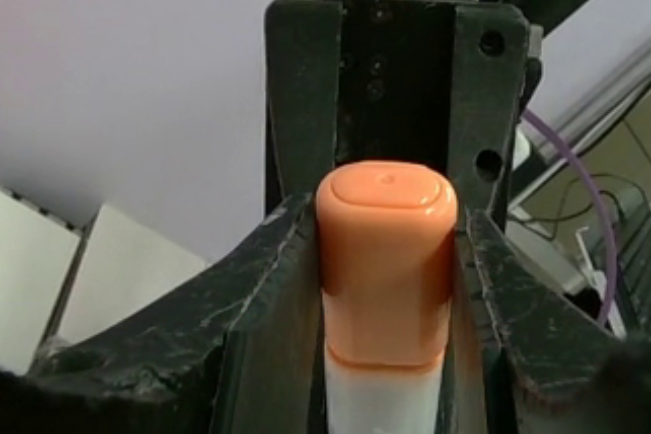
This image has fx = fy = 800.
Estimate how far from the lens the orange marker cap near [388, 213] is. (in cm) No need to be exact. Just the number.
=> 13
